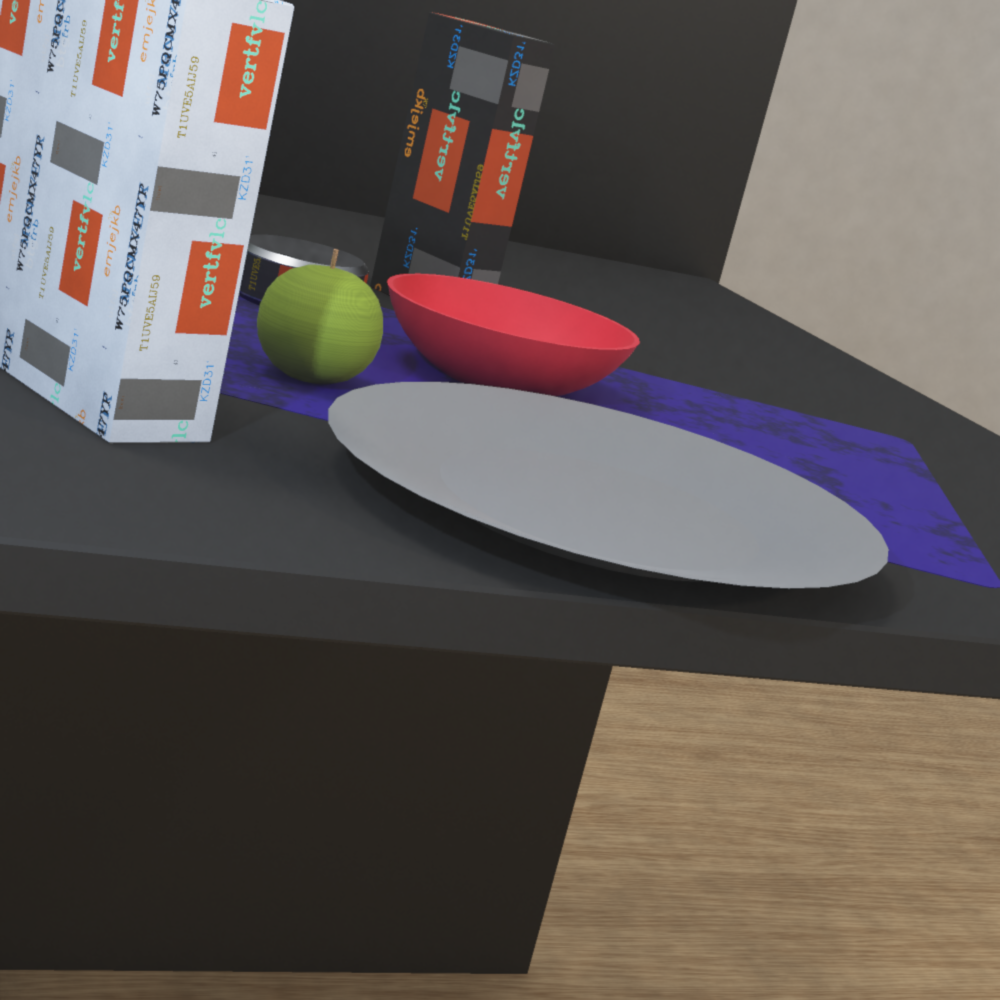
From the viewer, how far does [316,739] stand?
1716 mm

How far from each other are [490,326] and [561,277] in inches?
15.98

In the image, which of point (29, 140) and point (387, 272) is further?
point (387, 272)

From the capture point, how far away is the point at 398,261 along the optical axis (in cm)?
117.6

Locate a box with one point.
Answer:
[462,152]

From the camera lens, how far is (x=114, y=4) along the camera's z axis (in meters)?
0.703

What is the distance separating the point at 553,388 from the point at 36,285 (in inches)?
12.58

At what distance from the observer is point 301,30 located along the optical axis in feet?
4.798

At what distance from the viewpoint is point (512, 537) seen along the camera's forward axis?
716 millimetres

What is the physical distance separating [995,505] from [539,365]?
0.973 ft

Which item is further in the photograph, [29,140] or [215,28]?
[29,140]

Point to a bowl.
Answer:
(504, 351)

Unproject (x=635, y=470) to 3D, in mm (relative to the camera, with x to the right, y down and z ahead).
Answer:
(70, -15, 866)

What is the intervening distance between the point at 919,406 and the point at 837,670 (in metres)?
0.585

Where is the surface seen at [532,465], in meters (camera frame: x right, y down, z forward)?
(0.016, -0.017, 0.830)

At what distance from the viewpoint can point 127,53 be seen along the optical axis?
697 mm

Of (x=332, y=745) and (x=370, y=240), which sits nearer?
(x=370, y=240)

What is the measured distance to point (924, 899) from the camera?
91.51 inches

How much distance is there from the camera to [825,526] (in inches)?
31.88
